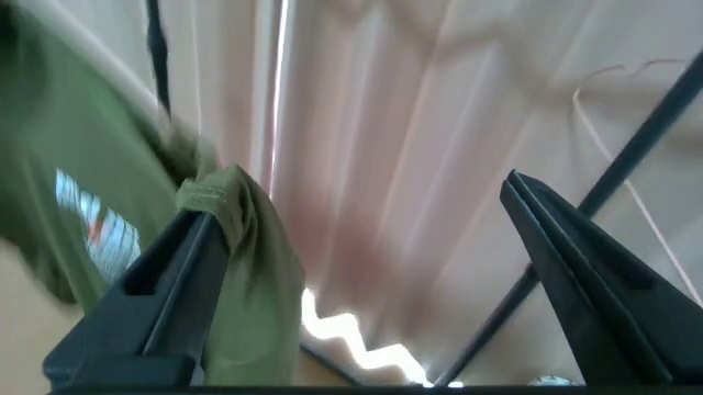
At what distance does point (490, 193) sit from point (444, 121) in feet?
0.55

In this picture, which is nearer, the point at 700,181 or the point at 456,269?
the point at 700,181

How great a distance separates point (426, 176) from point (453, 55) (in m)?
0.24

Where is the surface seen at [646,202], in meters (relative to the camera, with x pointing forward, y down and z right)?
(0.582, 0.006, 0.493)

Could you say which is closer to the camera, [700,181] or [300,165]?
[700,181]

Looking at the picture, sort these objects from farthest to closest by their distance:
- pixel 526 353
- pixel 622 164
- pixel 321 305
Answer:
pixel 321 305, pixel 526 353, pixel 622 164

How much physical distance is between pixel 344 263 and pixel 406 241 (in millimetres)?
215

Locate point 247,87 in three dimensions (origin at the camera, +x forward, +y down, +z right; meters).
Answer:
(0.726, -0.228, -0.205)

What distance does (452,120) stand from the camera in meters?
0.62

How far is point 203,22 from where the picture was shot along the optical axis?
2.115ft

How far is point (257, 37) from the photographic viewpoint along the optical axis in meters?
0.67

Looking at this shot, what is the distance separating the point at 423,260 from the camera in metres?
0.84

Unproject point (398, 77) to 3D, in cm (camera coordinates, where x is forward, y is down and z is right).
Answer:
(61.8, -21.1, 8.6)

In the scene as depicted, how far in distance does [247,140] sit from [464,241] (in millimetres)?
530

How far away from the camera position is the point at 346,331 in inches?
42.33

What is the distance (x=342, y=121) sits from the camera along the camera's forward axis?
0.71 meters

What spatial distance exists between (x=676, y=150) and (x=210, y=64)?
31.47 inches

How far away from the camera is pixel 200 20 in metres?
0.65

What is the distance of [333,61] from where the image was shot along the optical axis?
63.9cm

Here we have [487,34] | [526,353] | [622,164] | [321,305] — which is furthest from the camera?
[321,305]

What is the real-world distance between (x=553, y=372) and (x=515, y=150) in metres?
0.48

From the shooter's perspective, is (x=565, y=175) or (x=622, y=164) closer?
(x=622, y=164)

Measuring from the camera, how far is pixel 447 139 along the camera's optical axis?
65.0 centimetres
